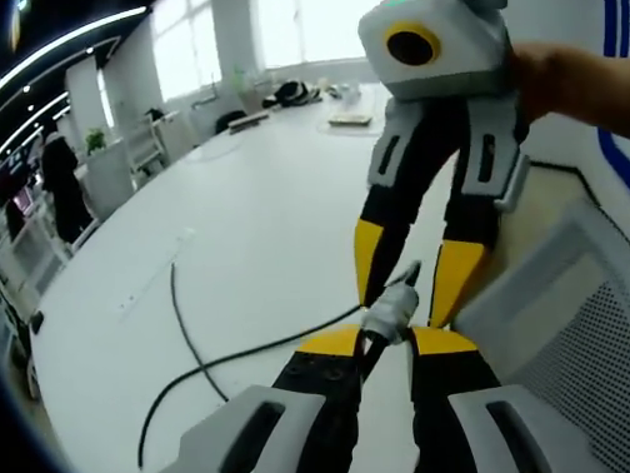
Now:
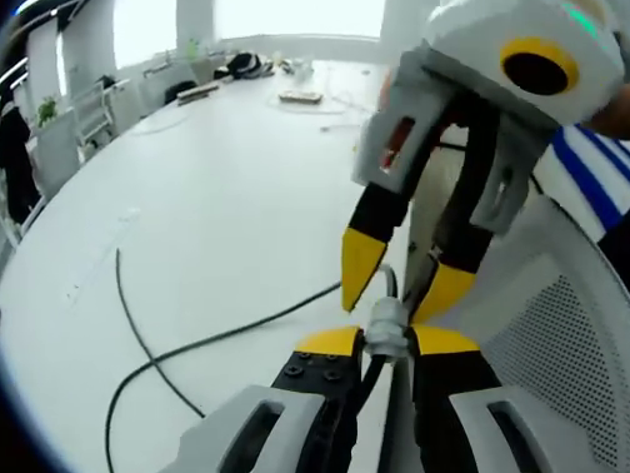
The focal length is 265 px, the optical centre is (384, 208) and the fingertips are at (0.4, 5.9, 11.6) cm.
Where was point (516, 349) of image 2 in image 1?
[564, 364]
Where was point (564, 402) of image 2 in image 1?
[606, 411]
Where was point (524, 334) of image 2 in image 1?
[572, 347]
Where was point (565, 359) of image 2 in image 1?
[606, 369]
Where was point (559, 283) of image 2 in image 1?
[602, 290]
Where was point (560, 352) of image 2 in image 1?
[602, 362]
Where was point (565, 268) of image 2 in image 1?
[606, 272]
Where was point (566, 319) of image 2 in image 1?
[609, 327]
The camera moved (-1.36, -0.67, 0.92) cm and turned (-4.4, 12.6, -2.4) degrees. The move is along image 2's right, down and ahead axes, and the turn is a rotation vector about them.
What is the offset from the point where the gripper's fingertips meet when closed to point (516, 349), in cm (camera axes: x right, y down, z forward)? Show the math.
In image 1: (564, 364)
Lens distortion: too large to triangulate
Depth ≈ 18.4 cm
Right of the camera ≈ 11.4 cm
Down from the camera ≈ 12.1 cm
Offset = (right, down, depth) − fingertips = (11.4, 12.1, 18.4) − (0.4, 5.9, 11.6) = (11.0, 6.2, 6.8) cm
Between the fingers? no
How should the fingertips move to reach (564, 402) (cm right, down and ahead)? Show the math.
In image 1: (606, 411)
Lens distortion: too large to triangulate
Depth ≈ 12.6 cm
Right of the camera ≈ 13.9 cm
Down from the camera ≈ 14.9 cm
Offset = (right, down, depth) − fingertips = (13.9, 14.9, 12.6) − (0.4, 5.9, 11.6) = (13.5, 9.0, 1.0) cm
Between the fingers? no
